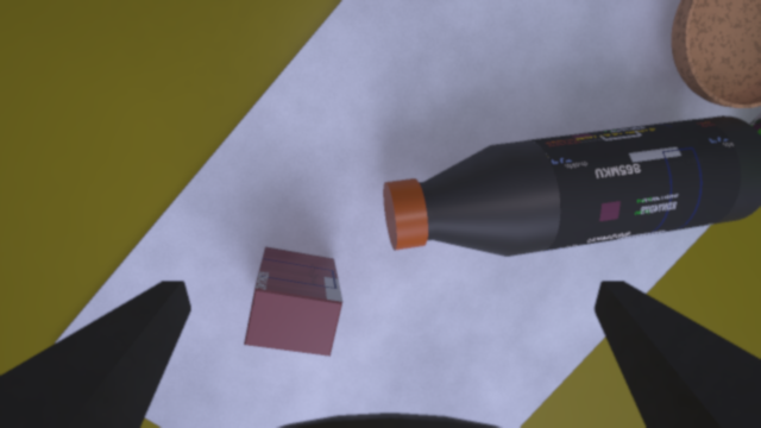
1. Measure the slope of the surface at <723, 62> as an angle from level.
approximately 0°
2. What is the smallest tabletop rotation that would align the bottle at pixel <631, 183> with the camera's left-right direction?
approximately 6°
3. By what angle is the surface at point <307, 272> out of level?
approximately 90°
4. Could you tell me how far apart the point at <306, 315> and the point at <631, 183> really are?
approximately 140 mm
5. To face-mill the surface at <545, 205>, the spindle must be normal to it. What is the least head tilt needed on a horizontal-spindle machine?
approximately 85°
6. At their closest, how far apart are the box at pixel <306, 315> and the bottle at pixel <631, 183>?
approximately 27 mm
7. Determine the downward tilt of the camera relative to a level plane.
approximately 74°
